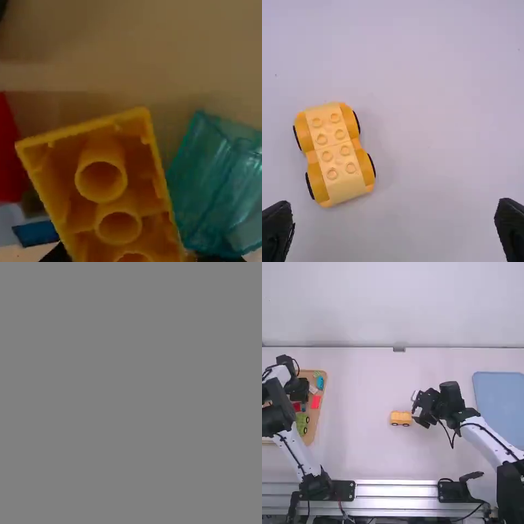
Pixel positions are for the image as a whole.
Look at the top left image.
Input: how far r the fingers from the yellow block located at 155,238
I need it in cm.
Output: roughly 1.9 centimetres
